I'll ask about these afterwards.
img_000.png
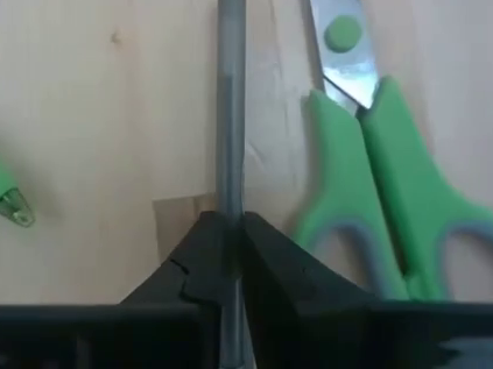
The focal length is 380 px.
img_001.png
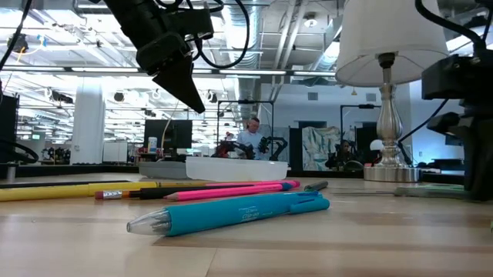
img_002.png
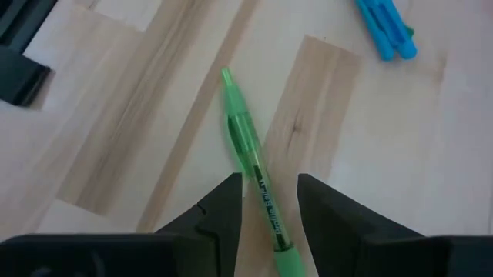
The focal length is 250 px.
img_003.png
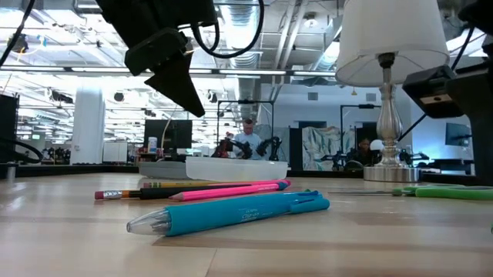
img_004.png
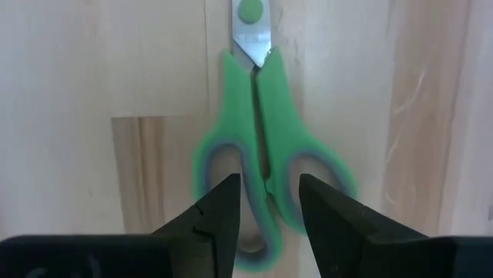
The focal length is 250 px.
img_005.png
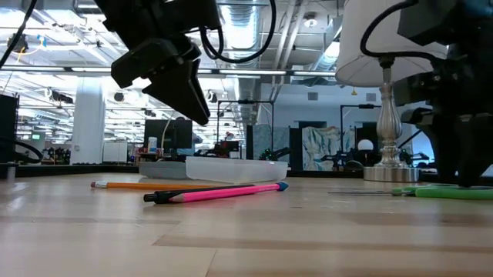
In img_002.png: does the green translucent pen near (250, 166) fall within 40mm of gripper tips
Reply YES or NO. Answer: YES
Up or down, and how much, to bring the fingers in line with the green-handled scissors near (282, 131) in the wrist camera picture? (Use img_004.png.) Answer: Up 19mm
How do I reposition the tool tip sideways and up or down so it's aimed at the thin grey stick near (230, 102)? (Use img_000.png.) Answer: Right 2mm, then up 33mm
